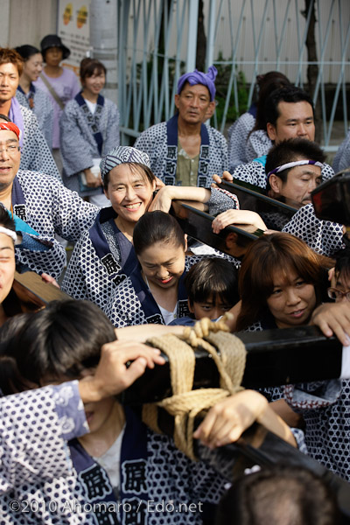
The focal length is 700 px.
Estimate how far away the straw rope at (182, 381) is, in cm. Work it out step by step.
Endpoints: (196, 322), (195, 459)
Physical span: about 27.2 cm
Span in pixels = sqrt((196 - 195)^2 + (459 - 322)^2) = 137 px
Depth = focal length * physical span / span in pixels = 700 * 27.2 / 137 = 139.0 cm
